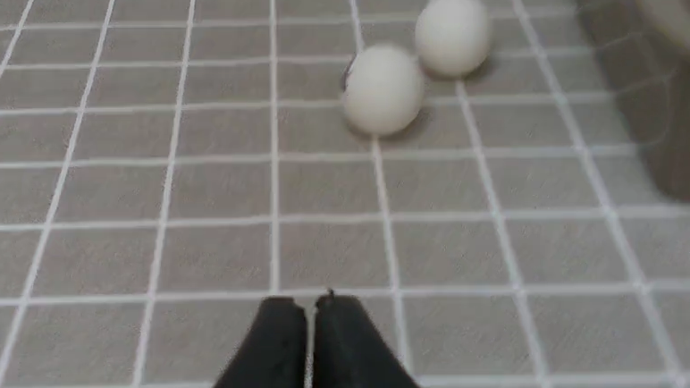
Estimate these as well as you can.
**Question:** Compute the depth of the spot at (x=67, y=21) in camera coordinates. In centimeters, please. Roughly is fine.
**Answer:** 43 centimeters

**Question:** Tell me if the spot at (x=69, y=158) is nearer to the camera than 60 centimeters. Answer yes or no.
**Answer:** yes

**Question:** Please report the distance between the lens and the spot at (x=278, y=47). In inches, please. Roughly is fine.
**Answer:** 17 inches

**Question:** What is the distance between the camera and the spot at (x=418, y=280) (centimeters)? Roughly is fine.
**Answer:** 32 centimeters

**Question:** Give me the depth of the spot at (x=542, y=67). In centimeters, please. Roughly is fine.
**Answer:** 42 centimeters

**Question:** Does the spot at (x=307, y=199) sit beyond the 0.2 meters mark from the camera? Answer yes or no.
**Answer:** yes

